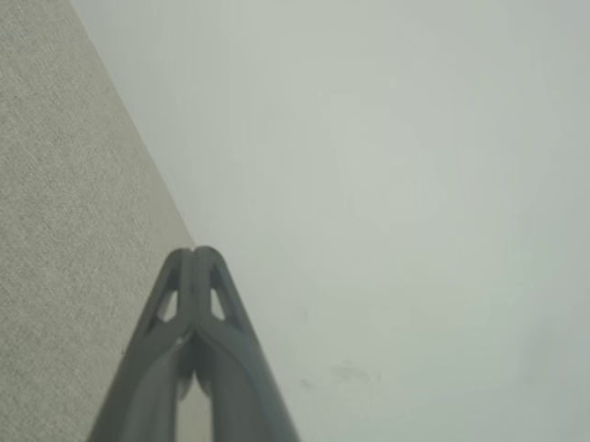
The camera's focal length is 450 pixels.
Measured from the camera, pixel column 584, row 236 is 0.787 m away.
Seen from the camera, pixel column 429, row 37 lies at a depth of 0.591 m.
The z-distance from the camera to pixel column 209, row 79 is 0.585 m.
